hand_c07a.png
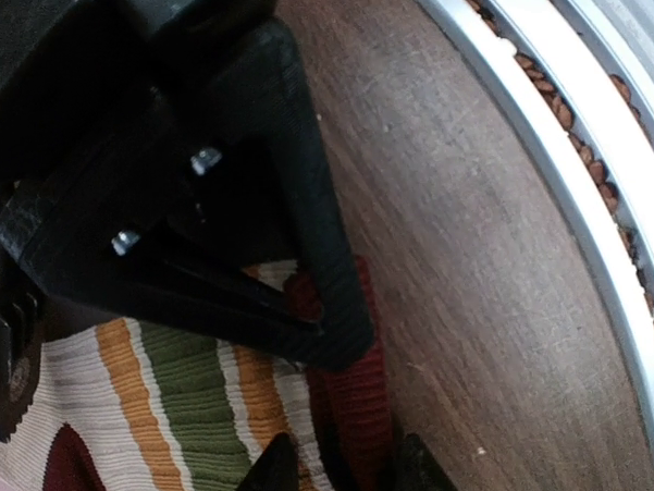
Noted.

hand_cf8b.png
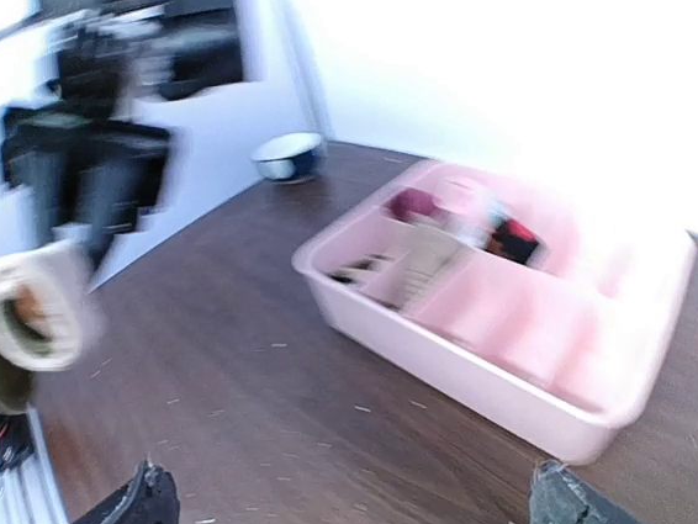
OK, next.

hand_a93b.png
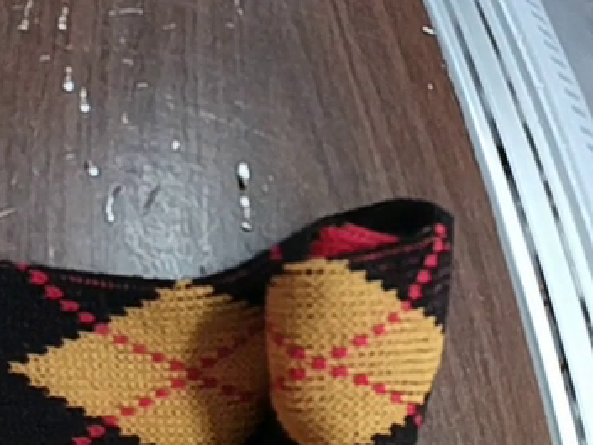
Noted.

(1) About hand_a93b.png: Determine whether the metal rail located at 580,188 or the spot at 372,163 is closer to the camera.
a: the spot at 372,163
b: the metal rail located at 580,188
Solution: a: the spot at 372,163
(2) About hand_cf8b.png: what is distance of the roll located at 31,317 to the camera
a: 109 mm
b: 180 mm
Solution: a: 109 mm
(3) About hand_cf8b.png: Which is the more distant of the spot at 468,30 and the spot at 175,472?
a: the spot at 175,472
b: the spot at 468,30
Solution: b: the spot at 468,30
